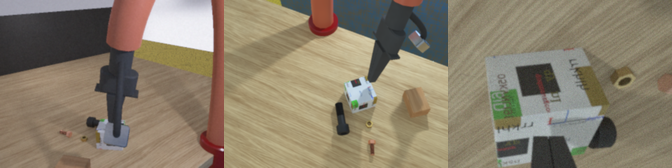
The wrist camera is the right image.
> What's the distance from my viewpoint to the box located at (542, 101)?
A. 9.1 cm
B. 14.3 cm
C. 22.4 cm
B. 14.3 cm
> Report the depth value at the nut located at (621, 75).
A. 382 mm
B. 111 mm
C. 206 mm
C. 206 mm
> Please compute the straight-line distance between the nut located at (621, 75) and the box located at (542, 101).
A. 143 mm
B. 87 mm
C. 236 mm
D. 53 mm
B. 87 mm
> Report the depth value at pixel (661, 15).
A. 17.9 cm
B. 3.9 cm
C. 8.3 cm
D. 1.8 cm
A. 17.9 cm
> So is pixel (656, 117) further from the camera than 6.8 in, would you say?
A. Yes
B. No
A. Yes
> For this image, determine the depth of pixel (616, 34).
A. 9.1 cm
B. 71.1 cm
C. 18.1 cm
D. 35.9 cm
C. 18.1 cm
